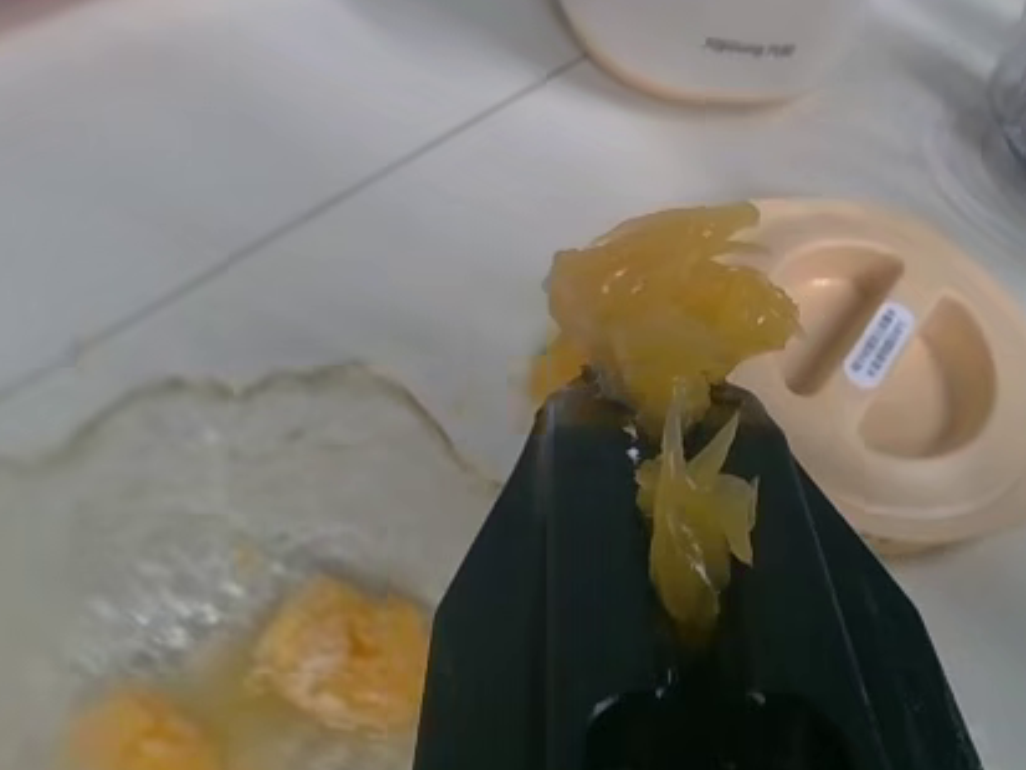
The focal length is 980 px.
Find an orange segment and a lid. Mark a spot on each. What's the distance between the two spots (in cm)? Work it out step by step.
Orange segment: at (339, 652), depth ≈ 23.8 cm
Lid: at (912, 396), depth ≈ 31.5 cm
Gap across the image ≈ 17.9 cm
Depth gap = 31.5 - 23.8 = 7.7 cm
Distance = √(gap across the image² + depth gap²) = √(17.9² + 7.7²) = 19.5 cm
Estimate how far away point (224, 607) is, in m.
0.24
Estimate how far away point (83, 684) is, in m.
0.22
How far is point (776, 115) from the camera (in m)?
0.40
